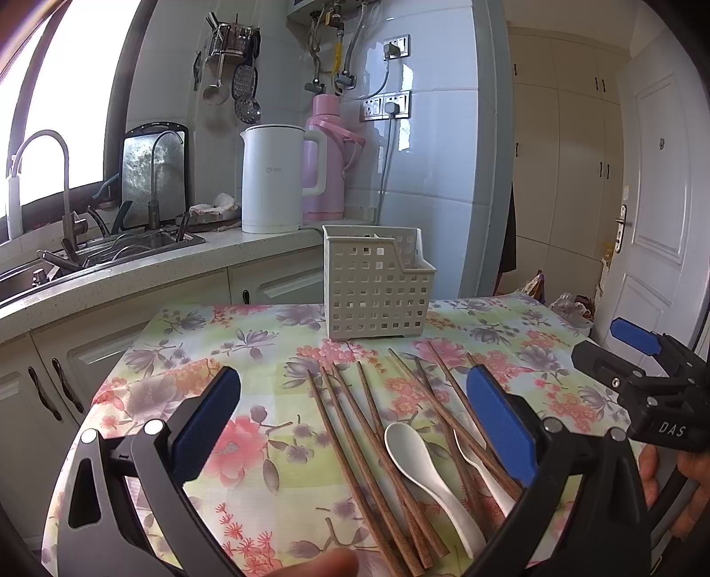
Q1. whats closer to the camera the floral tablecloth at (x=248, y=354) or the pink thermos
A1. the floral tablecloth

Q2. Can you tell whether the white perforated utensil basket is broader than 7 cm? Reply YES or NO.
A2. YES

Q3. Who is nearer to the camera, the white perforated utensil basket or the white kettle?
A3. the white perforated utensil basket

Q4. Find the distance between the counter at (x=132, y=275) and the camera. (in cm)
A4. about 34.6 cm

